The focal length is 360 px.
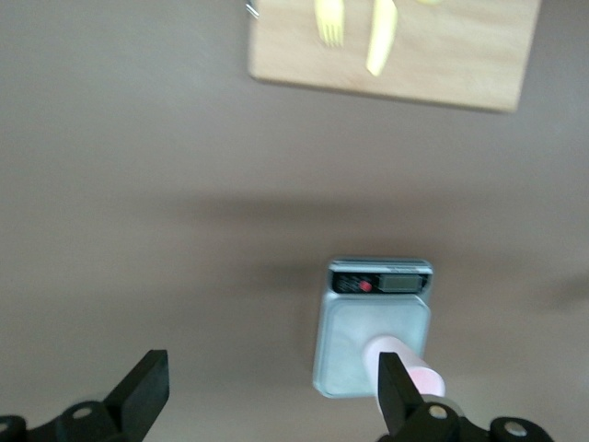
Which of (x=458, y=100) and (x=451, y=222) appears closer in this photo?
(x=458, y=100)

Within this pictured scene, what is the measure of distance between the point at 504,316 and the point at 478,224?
16.4cm

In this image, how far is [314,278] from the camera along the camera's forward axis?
0.470 metres

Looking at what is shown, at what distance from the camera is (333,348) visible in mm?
469

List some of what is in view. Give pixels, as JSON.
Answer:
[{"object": "cup", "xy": [416, 371]}]

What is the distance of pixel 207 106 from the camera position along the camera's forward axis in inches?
15.53

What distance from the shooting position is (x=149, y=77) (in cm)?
37.7

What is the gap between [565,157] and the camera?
0.490m

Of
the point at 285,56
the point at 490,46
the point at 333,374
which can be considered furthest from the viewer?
the point at 333,374

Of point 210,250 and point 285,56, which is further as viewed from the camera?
point 210,250

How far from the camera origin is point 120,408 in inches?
4.45

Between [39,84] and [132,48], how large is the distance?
10.1 centimetres

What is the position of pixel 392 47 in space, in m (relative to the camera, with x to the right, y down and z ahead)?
(0.107, -0.200, 0.399)

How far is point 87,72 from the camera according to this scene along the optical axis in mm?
366

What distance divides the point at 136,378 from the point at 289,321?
1.203 ft

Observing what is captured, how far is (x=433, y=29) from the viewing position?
0.401m

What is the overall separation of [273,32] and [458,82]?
0.745 feet

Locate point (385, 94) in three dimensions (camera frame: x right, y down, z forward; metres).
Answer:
(0.103, -0.153, 0.417)
